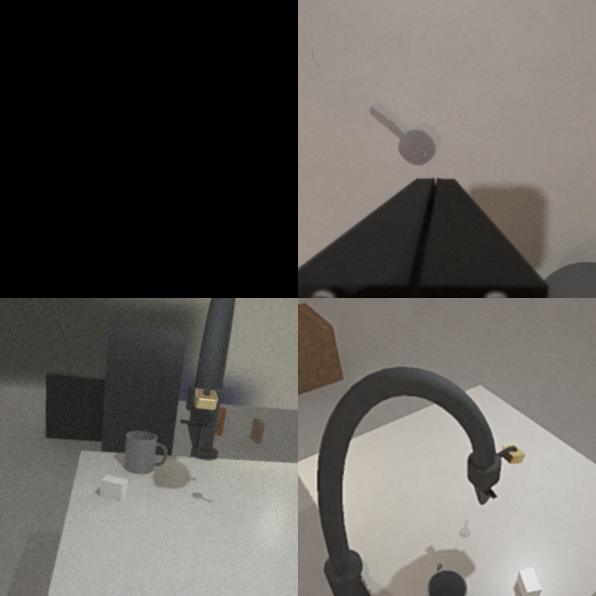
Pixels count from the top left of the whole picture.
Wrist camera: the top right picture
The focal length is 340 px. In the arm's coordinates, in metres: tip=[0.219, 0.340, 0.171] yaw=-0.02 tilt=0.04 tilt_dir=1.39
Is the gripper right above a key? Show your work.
Key: pixel (409, 140)
Spot straight below the gripper: (448, 113)
Gap right in the picture ≈ -0.030 m
Gap up in the picture ≈ -0.021 m
Picture right, in the arm's axes = (cos(yaw), sin(yaw)) = (cos(-0.02), sin(-0.02)) = (1.000, -0.020)
Picture up, in the arm's axes = (-sin(yaw), cos(yaw)) = (0.020, 1.000)
Move = gap right * picture right + gap up * picture up = -0.030 * (1.000, -0.020) + (-0.021) * (0.020, 1.000) = (-0.030, -0.020) m
Goal = tip + move = (0.219, 0.340) + (-0.030, -0.020) = (0.189, 0.320) m
Length of the move = sqrt((-0.030)^2 + (-0.020)^2) = 0.036 m
Lined up (within 0.02 m)? 0.036 >= 0.02, so no
